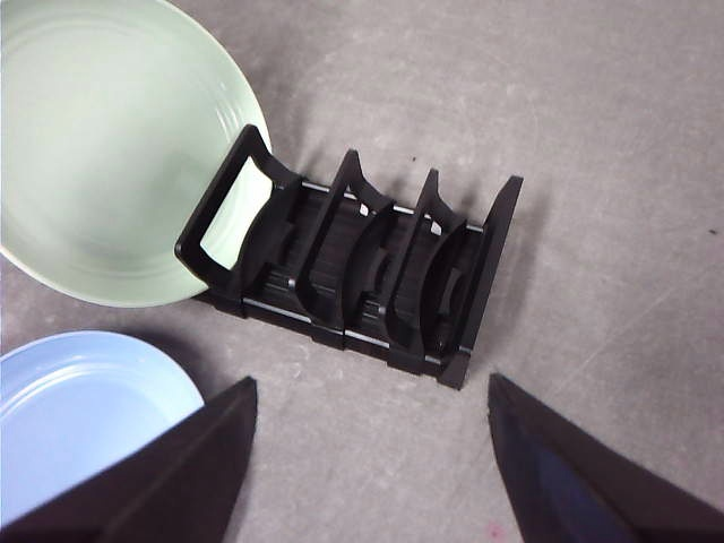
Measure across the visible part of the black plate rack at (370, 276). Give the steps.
Physical span ≈ 18.3 cm
Edges: (201, 199), (491, 283)
Span in pixels = √((491 − 201)² + (283 − 199)²) = 302 px
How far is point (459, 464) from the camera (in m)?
0.315
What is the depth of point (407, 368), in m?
0.338
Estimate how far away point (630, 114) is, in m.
0.420
